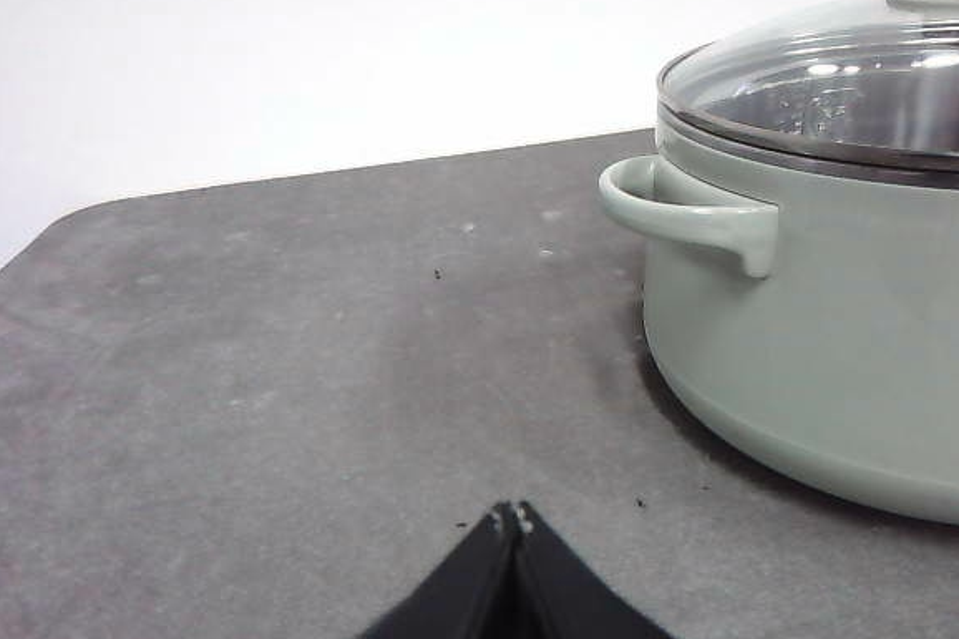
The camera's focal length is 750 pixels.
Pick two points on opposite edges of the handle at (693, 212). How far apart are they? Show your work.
Real span ≈ 6.7 cm
Edge pixels: (601, 175), (775, 245)
Span in pixels = √((775 - 601)² + (245 - 175)²) = 188 px
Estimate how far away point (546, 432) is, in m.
0.35
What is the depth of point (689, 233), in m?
0.24
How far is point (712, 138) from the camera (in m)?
0.26
